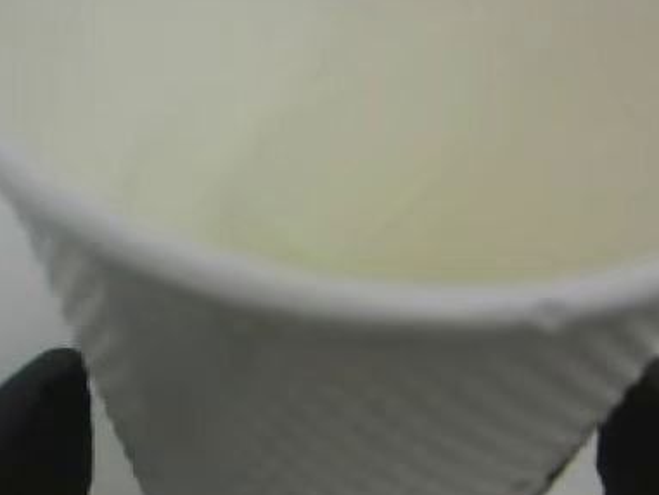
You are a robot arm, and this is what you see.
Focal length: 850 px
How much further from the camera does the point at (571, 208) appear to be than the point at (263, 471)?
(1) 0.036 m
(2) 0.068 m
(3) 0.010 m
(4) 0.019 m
1
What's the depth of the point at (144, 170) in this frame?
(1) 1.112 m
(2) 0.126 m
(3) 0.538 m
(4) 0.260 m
2
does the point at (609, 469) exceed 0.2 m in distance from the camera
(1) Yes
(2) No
2
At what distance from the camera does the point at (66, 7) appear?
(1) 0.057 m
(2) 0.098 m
2
